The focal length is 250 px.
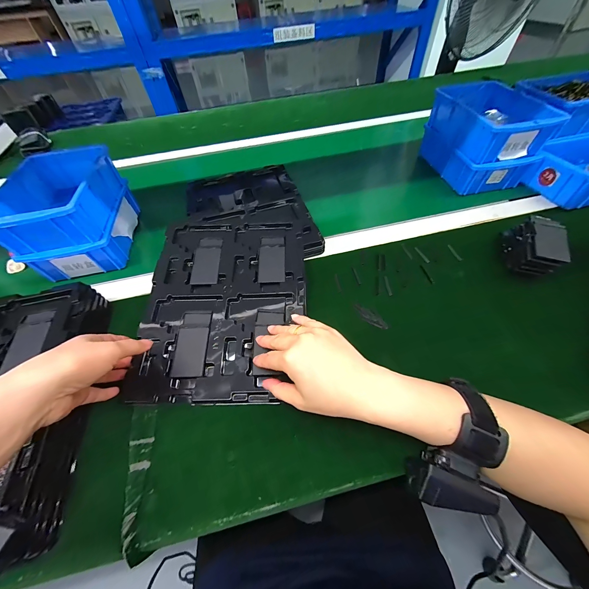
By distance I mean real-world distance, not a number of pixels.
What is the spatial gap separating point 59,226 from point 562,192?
82.2 cm

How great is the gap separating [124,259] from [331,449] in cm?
42.5

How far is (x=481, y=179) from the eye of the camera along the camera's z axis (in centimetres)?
47.4

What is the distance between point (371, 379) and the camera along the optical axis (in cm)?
22.6

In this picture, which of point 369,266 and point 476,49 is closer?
point 369,266

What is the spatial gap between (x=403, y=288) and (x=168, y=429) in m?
0.35

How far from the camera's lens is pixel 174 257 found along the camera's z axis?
1.234ft

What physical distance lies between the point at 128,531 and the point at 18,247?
1.277 ft

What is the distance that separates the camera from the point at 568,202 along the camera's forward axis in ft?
1.49

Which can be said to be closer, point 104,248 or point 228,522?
point 228,522

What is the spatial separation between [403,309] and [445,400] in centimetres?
14.5

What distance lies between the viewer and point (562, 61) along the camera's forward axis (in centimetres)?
82.4

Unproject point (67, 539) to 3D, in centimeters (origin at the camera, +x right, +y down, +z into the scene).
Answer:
(-20.8, 22.4, 22.9)

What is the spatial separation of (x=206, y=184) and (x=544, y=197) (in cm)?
66.9

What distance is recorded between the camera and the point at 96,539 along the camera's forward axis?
0.23 metres

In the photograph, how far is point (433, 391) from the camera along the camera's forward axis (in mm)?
228

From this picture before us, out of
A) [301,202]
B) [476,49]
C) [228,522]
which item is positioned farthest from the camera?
[476,49]

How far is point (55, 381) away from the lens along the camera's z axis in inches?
7.40

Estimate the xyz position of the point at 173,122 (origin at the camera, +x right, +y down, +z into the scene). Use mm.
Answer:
(-387, -550, 802)

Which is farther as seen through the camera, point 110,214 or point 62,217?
point 110,214

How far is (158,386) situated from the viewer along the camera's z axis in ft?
0.96

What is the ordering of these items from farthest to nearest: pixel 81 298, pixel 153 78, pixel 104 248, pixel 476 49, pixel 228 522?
pixel 153 78 > pixel 476 49 > pixel 104 248 > pixel 81 298 > pixel 228 522

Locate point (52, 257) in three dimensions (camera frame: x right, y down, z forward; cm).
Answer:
(-36.3, -5.6, 37.5)
